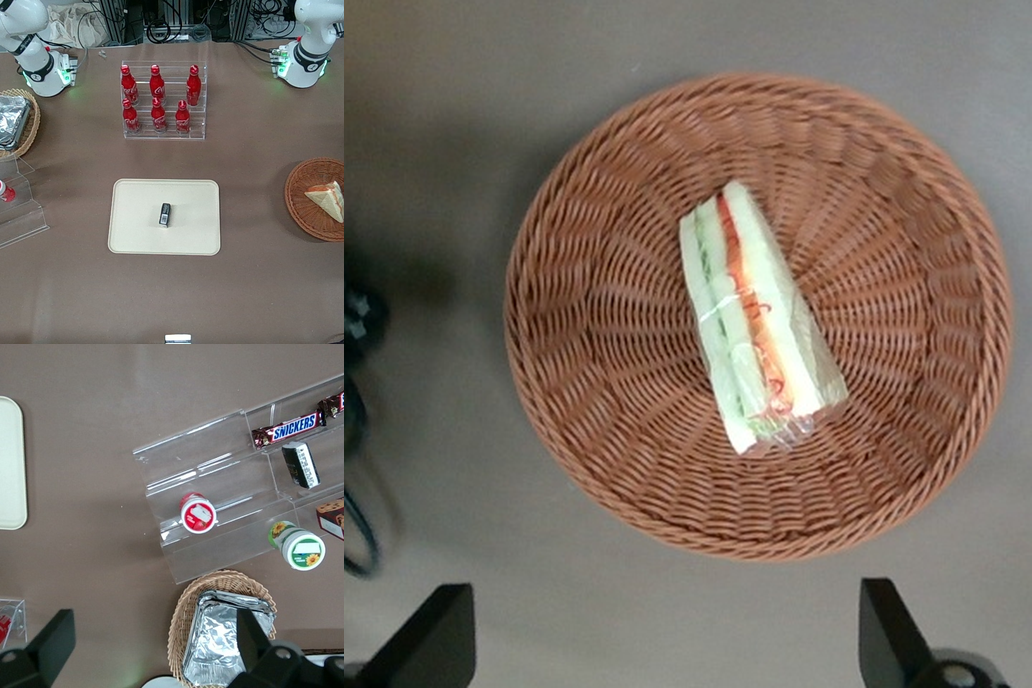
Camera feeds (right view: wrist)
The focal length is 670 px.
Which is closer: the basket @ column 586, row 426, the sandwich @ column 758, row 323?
The sandwich sits closer.
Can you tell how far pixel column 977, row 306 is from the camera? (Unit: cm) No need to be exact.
Estimated at 36 cm.
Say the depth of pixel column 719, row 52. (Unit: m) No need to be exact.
0.39 m, roughly.
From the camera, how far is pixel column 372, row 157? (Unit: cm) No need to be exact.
Approximately 45 cm.
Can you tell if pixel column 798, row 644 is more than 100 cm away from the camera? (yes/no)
no
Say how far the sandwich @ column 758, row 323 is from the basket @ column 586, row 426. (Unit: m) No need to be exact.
roughly 0.16 m
